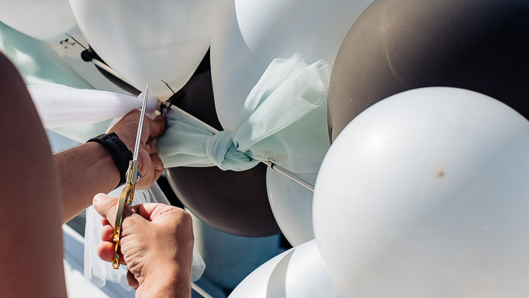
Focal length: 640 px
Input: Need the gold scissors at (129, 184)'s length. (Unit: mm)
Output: 199 millimetres.
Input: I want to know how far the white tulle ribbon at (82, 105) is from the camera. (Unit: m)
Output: 0.941 metres.
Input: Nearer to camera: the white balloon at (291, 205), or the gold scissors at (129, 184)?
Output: The gold scissors.
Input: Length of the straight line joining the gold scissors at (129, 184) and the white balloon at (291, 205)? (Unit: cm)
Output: 27.1 centimetres.
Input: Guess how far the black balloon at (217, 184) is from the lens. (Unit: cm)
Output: 95.9 centimetres.
